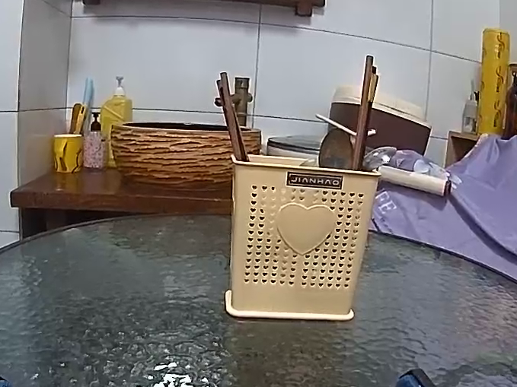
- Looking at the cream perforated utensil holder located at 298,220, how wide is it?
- 13.3 cm
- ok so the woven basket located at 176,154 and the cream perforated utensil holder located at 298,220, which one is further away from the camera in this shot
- the woven basket
